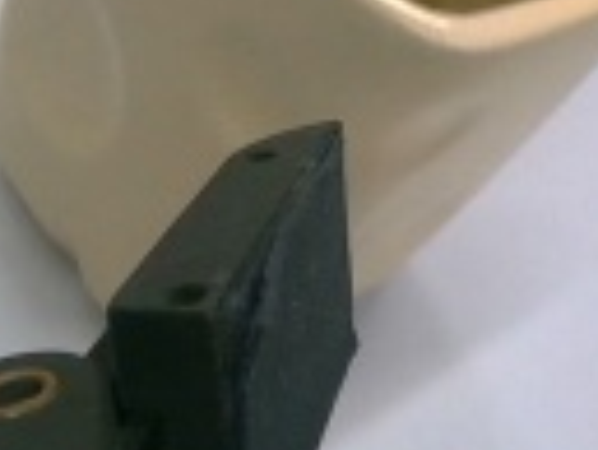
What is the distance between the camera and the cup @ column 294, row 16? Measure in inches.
about 5.7 in
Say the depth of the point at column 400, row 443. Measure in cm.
about 23.4 cm
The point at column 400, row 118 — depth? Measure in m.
about 0.148 m
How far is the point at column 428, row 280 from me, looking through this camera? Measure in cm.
about 26.5 cm
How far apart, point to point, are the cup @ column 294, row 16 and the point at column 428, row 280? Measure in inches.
about 5.2 in
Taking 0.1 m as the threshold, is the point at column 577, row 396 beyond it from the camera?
yep
